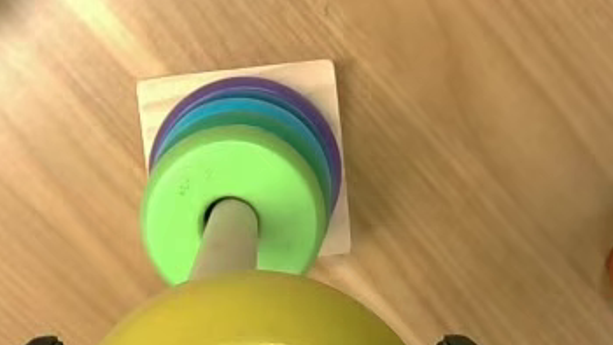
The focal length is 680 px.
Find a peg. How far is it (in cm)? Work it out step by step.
Pixel: (230, 239)
Edges: (202, 237), (258, 243)
Apparent size = √((258 − 202)² + (243 − 237)²) = 56 px
Real size ≈ 1.3 cm
Depth = focal length × real size / apparent size = 680 × 1.3 / 56 = 15.8 cm
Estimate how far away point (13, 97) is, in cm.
30.6
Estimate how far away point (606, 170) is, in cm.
30.6
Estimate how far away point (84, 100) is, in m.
0.306
